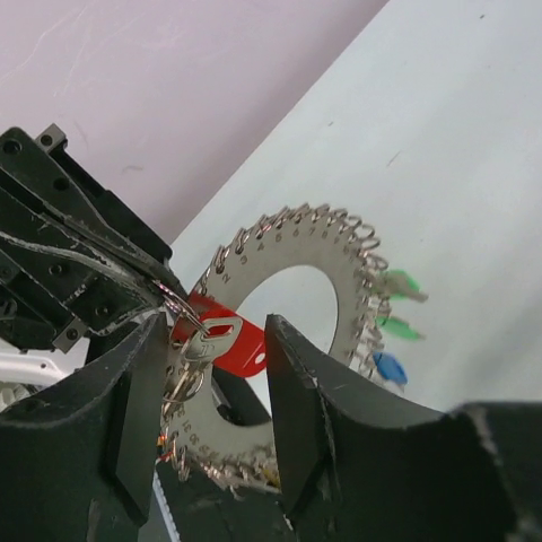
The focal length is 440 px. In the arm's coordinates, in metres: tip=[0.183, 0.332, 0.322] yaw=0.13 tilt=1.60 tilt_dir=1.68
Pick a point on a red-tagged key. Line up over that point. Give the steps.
Red-tagged key: at (243, 360)
Where the gripper would land: (472, 503)
Offset right in the picture ≈ -0.013 m
Offset up in the picture ≈ 0.006 m
Picture right, in the arm's axes = (cos(yaw), sin(yaw)) = (cos(0.13), sin(0.13)) = (0.992, 0.130)
Picture up, in the arm's axes = (-sin(yaw), cos(yaw)) = (-0.130, 0.992)
Move = offset right × picture right + offset up × picture up = -0.013 × (0.992, 0.130) + 0.006 × (-0.130, 0.992) = (-0.014, 0.004) m
New position = tip + move = (0.183, 0.332) + (-0.014, 0.004) = (0.169, 0.336) m
Distance to move = √((-0.014)² + 0.004²) = 0.015 m
Lined up before moving (within 0.02 m)? 0.015 < 0.02, so yes
